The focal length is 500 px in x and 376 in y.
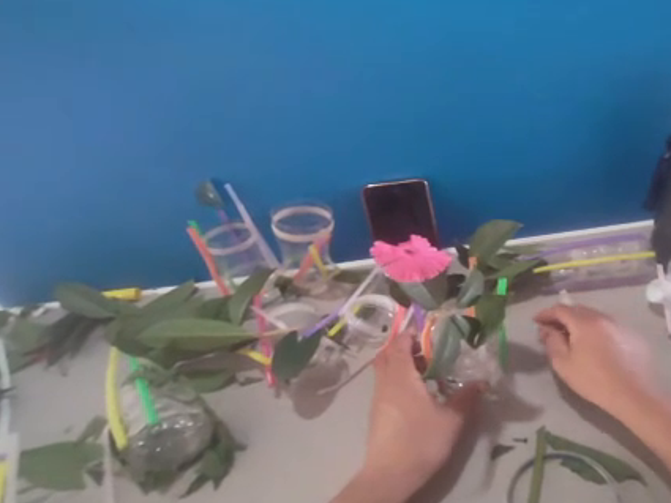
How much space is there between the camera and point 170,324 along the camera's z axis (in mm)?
534

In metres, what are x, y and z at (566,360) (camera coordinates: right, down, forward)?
(0.190, 0.120, 0.396)

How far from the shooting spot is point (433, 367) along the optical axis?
311 mm

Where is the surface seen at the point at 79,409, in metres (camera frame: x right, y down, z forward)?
(-0.230, 0.194, 0.579)

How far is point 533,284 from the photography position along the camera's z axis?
22.26 inches

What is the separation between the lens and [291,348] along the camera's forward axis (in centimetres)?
48.1

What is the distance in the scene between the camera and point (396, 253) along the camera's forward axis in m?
0.315

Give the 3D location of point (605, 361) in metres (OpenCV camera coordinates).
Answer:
(0.214, 0.118, 0.375)

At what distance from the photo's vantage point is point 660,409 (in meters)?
0.343

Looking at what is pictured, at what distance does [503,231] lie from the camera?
36.7cm

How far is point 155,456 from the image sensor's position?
1.497 ft

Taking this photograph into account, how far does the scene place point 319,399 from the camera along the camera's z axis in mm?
505
